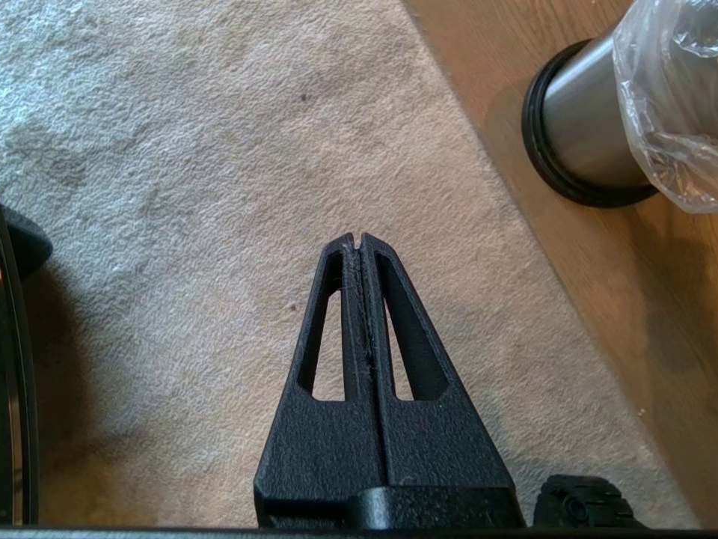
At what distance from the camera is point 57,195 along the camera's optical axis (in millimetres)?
619

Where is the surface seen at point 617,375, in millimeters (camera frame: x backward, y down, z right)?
(-691, 144, 346)

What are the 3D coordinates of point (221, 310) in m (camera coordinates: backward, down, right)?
(-0.634, 0.055, -0.183)

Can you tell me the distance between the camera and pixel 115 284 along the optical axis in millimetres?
620

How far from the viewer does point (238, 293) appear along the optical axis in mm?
638

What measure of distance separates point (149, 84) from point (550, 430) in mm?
711

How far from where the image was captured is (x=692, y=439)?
698 mm

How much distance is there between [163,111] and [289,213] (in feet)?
0.725

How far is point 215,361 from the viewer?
62.9 cm

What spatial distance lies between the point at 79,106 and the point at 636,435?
0.872 meters

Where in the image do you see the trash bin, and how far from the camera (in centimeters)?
[584,127], 61.4 centimeters

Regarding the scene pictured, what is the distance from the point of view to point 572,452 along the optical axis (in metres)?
0.676

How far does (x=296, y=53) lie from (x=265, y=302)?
34.3 centimetres

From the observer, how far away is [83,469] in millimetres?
602

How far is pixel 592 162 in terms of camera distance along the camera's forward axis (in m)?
0.643
